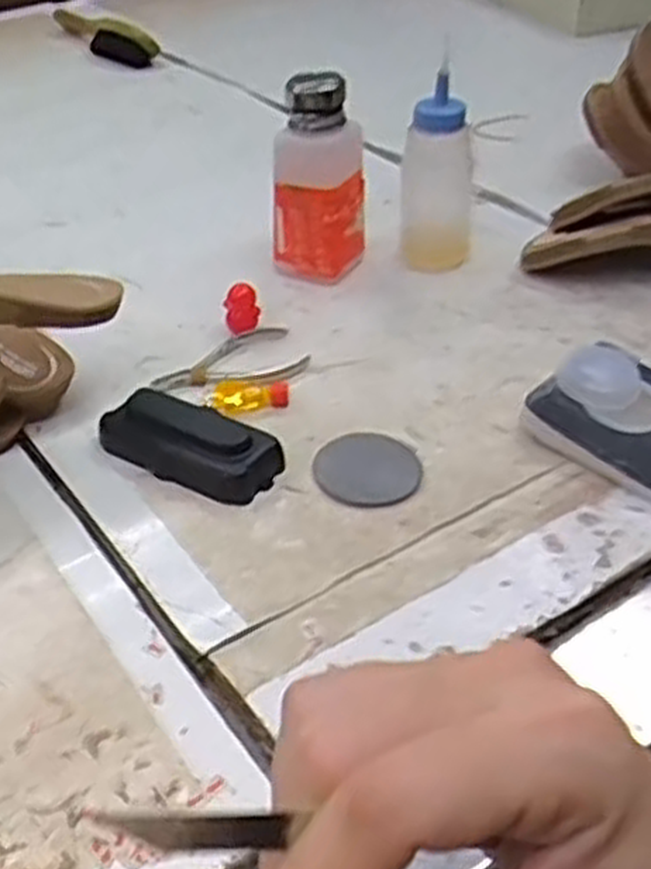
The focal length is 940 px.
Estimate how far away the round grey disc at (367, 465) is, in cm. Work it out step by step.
Endpoints: (311, 470), (423, 470)
Physical size ≈ 6.2 cm
Size in pixels = 423 − 311 = 112 px
Distance = focal length × physical size ÷ size in pixels = 940 × 6.2 ÷ 112 = 52.0 cm
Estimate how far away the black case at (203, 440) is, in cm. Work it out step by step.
Endpoints: (100, 417), (274, 485)
Physical size ≈ 10.8 cm
Size in pixels = √((274 − 100)² + (485 − 417)²) = 187 px
Distance = focal length × physical size ÷ size in pixels = 940 × 10.8 ÷ 187 = 54.3 cm
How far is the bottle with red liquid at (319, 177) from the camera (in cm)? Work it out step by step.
Endpoints: (320, 70), (320, 283)
Physical size ≈ 15.1 cm
Size in pixels = 283 − 70 = 213 px
Distance = focal length × physical size ÷ size in pixels = 940 × 15.1 ÷ 213 = 66.6 cm
